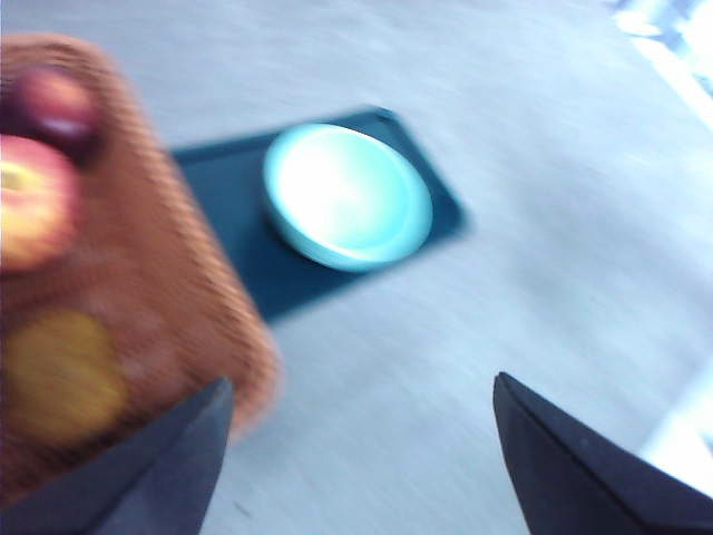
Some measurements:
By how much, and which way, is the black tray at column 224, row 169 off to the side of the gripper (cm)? Probably 11.6 centimetres to the left.
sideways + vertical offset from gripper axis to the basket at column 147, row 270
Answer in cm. Move 14.3 centimetres to the left and 4.7 centimetres down.
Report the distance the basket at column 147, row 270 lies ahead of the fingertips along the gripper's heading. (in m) Looks like 0.206 metres.
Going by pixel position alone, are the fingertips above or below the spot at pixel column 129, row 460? In the photo, the fingertips are above the spot at pixel column 129, row 460.
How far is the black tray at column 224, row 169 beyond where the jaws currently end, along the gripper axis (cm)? Around 31.1 centimetres to go.
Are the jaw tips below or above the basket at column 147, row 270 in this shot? In the shot, the jaw tips are below the basket at column 147, row 270.
